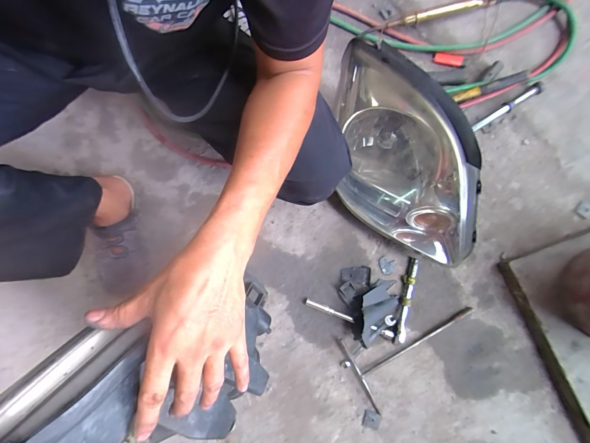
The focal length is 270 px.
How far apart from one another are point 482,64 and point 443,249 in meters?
0.47

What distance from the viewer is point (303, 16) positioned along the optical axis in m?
0.26

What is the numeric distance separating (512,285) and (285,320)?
519 mm

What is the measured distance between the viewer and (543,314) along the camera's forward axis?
593 millimetres

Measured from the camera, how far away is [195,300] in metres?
0.24

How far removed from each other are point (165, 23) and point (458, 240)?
54.5 centimetres

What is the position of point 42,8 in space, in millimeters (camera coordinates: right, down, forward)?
(-206, -174, 224)

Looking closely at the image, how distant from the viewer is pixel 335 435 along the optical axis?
0.59m

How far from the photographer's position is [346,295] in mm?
612

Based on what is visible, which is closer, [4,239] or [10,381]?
[4,239]

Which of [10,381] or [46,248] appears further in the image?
[10,381]

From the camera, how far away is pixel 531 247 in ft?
2.06

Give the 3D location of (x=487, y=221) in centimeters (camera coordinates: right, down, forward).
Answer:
(44.6, 0.0, 63.5)

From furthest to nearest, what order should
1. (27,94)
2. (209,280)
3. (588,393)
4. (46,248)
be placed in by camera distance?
(588,393), (46,248), (27,94), (209,280)

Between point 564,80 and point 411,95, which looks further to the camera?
point 564,80

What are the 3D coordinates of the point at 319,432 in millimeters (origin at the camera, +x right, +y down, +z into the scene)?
(52, 449, 586)

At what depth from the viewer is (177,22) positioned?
0.25 meters

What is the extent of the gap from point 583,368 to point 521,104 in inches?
23.59

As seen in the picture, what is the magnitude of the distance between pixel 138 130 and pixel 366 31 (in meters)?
0.61

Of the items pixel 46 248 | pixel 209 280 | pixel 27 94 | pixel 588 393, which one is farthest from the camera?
pixel 588 393

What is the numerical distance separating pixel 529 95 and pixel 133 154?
0.93 metres

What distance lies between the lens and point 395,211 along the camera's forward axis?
565 millimetres

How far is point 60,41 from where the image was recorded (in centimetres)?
28.0
